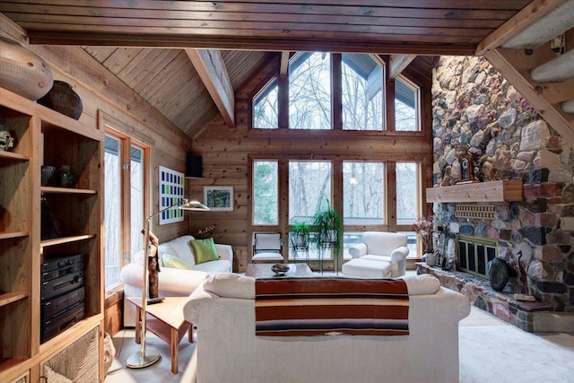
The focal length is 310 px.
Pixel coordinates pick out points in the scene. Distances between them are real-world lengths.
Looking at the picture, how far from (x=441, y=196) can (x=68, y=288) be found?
4.90 m

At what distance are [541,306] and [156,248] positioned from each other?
12.7 ft

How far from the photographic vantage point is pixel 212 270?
4215 millimetres

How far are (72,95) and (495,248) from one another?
4.76m

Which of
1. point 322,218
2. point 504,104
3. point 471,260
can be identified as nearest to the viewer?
point 504,104

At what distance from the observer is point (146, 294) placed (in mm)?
2732

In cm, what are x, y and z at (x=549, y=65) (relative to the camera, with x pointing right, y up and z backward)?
(170, 82, -201)

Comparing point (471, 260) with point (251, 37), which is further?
point (471, 260)

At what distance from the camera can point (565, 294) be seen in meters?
3.25

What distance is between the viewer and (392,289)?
199 cm

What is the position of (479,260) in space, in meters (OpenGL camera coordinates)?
(2.71, -0.97, -4.37)

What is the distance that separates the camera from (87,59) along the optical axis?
8.57ft

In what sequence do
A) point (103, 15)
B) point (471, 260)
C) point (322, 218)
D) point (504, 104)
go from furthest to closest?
1. point (322, 218)
2. point (471, 260)
3. point (504, 104)
4. point (103, 15)

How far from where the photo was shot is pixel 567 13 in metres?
1.68

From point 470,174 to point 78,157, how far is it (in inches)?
180

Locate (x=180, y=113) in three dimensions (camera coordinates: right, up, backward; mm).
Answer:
(-1642, 1205, -4797)

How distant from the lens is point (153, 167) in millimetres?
4156

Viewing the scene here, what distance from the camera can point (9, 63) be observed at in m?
1.41

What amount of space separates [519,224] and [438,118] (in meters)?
2.41

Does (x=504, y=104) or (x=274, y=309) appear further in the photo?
(x=504, y=104)

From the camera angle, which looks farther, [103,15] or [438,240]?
[438,240]

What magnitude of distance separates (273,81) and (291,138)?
1.22 metres

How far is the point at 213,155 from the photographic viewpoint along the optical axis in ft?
19.7
